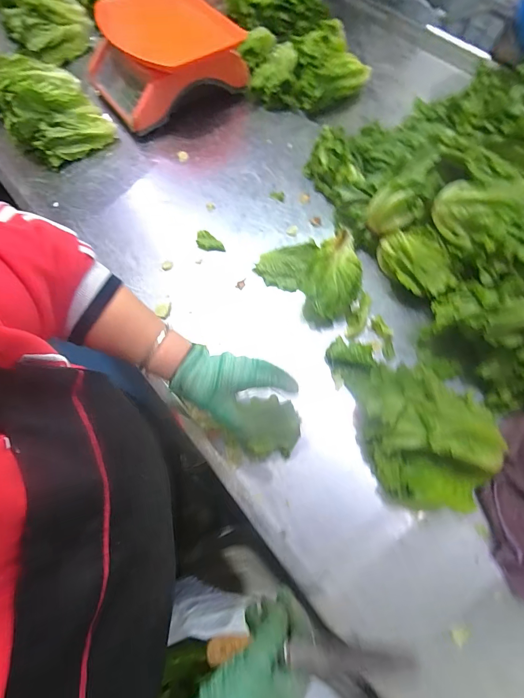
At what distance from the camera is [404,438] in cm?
42.0

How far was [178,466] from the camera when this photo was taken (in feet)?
4.030

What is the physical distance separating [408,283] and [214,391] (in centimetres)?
35.8

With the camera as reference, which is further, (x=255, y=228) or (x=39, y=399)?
(x=255, y=228)

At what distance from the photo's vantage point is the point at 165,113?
735mm

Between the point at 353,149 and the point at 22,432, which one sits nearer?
the point at 22,432

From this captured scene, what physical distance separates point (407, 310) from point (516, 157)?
0.826ft

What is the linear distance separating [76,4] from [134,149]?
0.572m

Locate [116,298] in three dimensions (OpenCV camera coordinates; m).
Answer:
(-0.148, -0.051, 0.343)

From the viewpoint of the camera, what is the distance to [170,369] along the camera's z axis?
371mm

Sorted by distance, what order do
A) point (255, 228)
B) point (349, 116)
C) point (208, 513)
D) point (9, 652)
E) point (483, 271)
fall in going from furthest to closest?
point (208, 513) > point (349, 116) > point (255, 228) > point (483, 271) > point (9, 652)

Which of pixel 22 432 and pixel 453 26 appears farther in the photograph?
pixel 453 26

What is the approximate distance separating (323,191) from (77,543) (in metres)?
0.661

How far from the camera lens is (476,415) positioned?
1.429 feet

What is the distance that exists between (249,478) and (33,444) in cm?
30.7

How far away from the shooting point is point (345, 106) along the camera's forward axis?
78.3 centimetres

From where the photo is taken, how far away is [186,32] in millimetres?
836

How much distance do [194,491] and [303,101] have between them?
47.62 inches

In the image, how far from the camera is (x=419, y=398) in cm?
43.6

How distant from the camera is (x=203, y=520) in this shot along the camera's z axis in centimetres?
115.9

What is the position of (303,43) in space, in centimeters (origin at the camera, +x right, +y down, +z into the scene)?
(9.5, -70.8, 77.9)

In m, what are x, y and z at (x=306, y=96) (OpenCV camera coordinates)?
(0.099, -0.564, 0.752)

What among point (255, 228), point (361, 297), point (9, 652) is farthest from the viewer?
point (255, 228)
